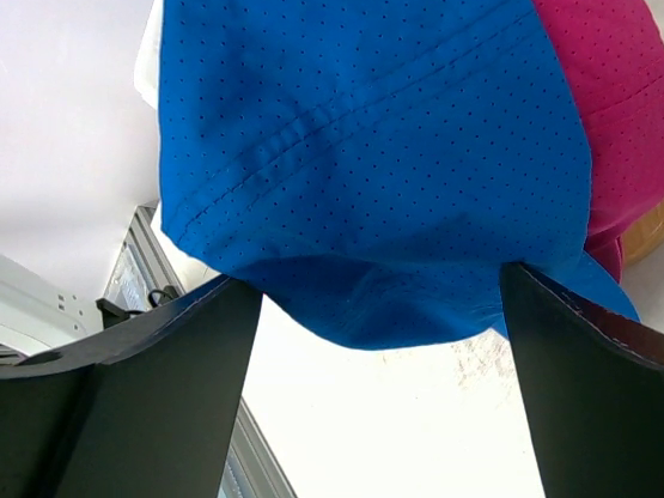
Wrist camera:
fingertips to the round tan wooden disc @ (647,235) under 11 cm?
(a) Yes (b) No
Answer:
b
